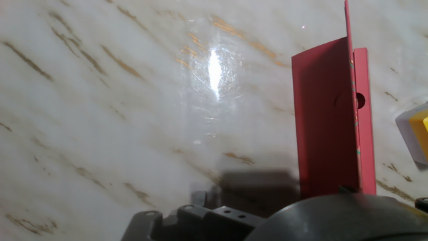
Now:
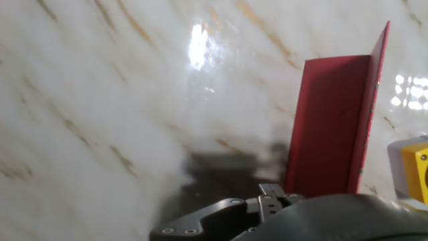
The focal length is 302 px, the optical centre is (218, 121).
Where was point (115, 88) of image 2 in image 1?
[117, 128]
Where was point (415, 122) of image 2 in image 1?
[417, 91]
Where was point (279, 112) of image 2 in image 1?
[278, 113]
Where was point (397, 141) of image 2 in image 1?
[404, 112]
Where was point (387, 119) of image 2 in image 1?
[388, 93]
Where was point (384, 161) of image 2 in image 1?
[397, 136]
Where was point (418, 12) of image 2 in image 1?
out of view
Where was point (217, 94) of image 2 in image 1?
[215, 110]
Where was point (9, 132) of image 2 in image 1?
[28, 192]
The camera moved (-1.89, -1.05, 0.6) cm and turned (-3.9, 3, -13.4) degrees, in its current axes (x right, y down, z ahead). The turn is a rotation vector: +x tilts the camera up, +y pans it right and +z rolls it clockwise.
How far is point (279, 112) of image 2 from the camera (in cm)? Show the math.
In image 1: (278, 113)
Lens distortion: small
Corrected for the turn = (278, 113) rotated by (3.9, -3, 13.4) degrees = (265, 105)
Disparity in x = 265 - 279 = -14 px
Pixels from centre = 265 - 218 = 47 px
Depth = (focal length * move right - pixels from centre * move ahead) / disparity = (302 * (-1.89) - 47 * 0.6) / (-14) = (-570.78 - 28.2) / (-14) = -598.98 / (-14) = 42.8 cm
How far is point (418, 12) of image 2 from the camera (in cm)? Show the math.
In image 1: out of view, so can't triangulate
Depth: about 42.4 cm
